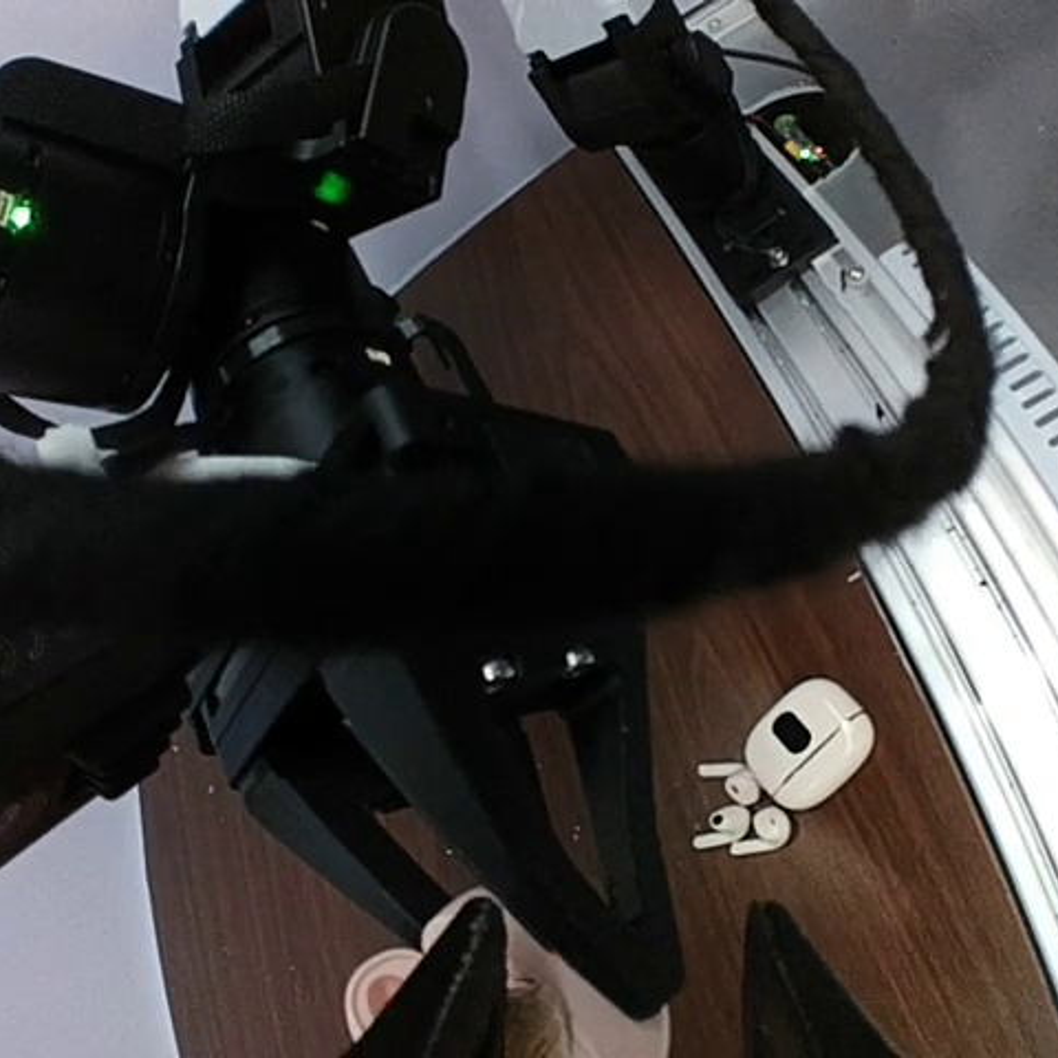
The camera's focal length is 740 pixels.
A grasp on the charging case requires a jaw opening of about 5.3 centimetres.
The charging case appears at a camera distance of 29.2 centimetres.
